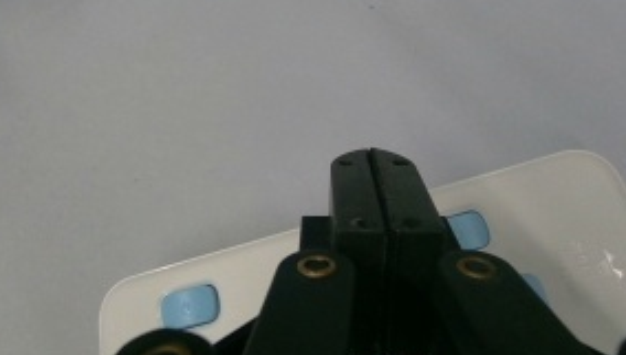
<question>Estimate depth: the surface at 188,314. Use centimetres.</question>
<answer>around 15.0 centimetres</answer>
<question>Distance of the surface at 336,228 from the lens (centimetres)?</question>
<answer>around 7.6 centimetres</answer>
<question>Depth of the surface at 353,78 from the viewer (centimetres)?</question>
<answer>around 19.7 centimetres</answer>
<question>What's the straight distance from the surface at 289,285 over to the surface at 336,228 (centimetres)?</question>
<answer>around 1.3 centimetres</answer>
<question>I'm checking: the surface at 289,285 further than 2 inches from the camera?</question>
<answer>yes</answer>
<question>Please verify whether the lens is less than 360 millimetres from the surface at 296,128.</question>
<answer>yes</answer>
